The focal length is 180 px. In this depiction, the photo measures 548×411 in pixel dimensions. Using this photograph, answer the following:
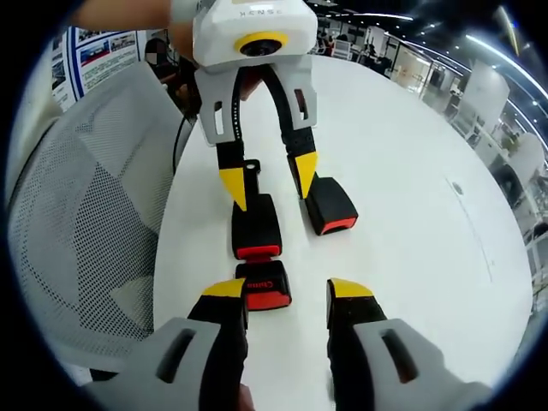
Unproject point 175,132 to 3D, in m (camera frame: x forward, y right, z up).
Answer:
(0.301, -0.206, 0.145)

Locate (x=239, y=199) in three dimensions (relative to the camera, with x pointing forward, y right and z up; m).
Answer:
(0.168, -0.037, 0.005)

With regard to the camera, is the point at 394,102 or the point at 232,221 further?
the point at 394,102

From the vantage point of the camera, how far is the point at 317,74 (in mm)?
651

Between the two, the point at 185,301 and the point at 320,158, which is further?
the point at 320,158

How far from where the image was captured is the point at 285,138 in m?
0.156

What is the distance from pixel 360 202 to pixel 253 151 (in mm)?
200

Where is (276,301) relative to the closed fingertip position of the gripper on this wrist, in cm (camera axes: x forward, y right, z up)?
(2.6, -0.7, -2.8)

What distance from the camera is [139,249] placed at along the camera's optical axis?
0.183 metres

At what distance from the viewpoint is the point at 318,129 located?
1.190 feet

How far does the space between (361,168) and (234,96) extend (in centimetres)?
26.8

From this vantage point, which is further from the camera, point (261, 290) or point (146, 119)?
point (146, 119)

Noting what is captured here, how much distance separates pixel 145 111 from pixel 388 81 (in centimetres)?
129.2

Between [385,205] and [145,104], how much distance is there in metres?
0.443

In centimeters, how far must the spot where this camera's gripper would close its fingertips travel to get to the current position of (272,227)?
7.6

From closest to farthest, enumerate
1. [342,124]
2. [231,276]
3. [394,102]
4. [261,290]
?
[261,290] → [231,276] → [342,124] → [394,102]

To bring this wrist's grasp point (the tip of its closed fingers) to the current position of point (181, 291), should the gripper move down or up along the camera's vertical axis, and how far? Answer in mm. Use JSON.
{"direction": "down", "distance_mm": 35}

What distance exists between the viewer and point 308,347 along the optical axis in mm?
142

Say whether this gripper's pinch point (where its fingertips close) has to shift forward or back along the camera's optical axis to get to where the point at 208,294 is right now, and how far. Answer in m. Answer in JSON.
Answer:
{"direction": "back", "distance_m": 0.041}

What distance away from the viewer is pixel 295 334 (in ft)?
0.496

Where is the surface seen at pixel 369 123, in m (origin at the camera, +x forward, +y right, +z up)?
(0.403, 0.238, 0.214)

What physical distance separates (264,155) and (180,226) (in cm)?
18.1

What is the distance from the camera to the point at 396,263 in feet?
0.668

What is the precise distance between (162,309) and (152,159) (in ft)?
0.738

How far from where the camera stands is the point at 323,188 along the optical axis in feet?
0.755

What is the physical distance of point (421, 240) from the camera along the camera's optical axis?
0.228 metres

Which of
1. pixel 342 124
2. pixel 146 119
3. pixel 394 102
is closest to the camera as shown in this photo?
pixel 146 119
